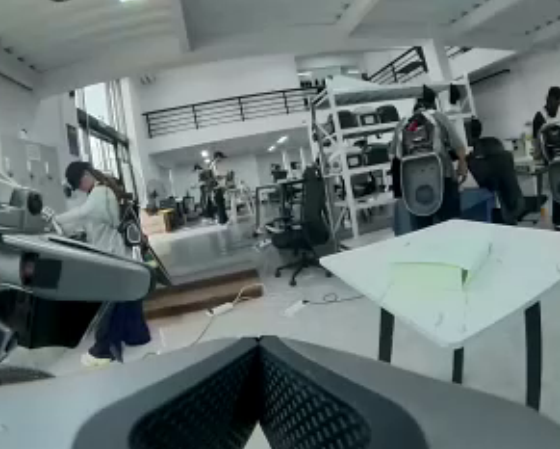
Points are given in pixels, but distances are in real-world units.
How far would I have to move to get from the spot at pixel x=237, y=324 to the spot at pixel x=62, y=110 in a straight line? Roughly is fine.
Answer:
3.8 m.
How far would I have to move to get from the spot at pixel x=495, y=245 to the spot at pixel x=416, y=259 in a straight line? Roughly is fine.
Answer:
0.4 m.
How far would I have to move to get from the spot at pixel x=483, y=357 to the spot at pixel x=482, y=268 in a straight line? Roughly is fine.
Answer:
1.0 m.
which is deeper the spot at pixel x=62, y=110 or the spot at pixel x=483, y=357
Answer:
The spot at pixel x=62, y=110.
